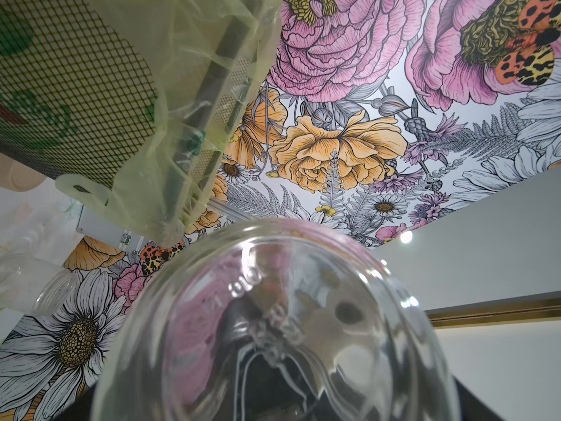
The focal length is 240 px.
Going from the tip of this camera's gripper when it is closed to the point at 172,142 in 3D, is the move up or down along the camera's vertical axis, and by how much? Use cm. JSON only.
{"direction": "up", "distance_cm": 7.9}

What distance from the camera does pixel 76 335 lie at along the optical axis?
2.072ft

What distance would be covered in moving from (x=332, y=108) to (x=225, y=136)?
315 mm

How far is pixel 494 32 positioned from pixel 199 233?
0.902 metres

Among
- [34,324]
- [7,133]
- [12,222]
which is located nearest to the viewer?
[7,133]

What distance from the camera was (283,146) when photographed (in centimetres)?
66.2

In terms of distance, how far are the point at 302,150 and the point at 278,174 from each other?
0.129m

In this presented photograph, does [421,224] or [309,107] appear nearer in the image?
[309,107]

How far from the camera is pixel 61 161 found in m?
0.147

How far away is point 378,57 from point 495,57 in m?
0.192

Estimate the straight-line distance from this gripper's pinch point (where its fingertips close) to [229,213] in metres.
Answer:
0.903

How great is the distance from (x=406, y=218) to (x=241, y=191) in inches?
22.91

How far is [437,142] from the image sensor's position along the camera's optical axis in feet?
1.823

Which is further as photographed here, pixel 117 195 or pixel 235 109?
pixel 235 109

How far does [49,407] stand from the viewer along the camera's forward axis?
0.564m

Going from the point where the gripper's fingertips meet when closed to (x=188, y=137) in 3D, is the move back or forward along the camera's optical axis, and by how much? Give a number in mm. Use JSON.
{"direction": "forward", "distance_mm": 22}

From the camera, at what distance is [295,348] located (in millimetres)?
79

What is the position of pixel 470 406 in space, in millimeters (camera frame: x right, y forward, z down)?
(47, 60, 45)

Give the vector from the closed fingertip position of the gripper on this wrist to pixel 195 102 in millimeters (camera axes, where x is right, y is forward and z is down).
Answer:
(-41, 18, -98)

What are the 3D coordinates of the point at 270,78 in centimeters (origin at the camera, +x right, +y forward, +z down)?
(-2.3, 51.6, -27.3)

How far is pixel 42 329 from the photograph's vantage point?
1.988 feet

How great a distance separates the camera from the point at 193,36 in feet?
0.345

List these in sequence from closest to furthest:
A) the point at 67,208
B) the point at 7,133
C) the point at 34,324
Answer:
1. the point at 7,133
2. the point at 67,208
3. the point at 34,324

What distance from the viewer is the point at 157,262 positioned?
31.13 inches

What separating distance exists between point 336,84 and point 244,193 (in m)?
0.501

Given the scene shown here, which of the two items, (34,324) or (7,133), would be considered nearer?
(7,133)

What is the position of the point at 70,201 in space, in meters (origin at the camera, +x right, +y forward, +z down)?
(-0.469, 0.524, -0.018)
